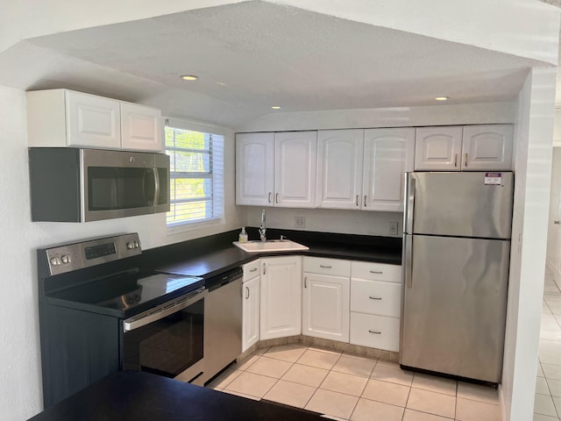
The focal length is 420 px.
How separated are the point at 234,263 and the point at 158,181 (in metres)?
0.89

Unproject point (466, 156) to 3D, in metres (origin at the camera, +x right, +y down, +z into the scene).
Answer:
(1.51, -0.44, 3.44)

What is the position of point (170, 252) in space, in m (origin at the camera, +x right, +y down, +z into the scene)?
(-0.88, 0.33, 3.39)

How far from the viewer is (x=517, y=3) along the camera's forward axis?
6.35ft

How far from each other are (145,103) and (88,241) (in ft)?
3.38

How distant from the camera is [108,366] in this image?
7.14 ft

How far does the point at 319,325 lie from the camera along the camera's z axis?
376cm

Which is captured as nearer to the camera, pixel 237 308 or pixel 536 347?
pixel 536 347

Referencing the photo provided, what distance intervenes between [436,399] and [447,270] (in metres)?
0.91

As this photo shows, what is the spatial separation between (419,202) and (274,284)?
1396 millimetres

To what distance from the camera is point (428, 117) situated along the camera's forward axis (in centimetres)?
353

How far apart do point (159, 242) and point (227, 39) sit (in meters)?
1.92

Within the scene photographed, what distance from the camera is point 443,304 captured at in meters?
3.18

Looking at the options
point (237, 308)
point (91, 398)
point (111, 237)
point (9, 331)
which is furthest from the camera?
point (237, 308)

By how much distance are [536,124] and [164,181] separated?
2.19 metres

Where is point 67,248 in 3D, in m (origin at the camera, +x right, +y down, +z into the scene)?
(-1.22, 0.22, 2.42)

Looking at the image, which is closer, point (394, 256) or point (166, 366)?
point (166, 366)

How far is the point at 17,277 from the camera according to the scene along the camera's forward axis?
224 cm

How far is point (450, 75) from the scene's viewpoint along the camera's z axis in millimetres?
2389

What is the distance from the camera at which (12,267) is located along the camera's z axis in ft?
7.25

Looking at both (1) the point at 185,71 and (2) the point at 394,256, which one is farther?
(2) the point at 394,256

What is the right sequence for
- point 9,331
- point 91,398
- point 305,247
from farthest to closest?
point 305,247
point 9,331
point 91,398

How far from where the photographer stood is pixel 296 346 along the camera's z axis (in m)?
3.83
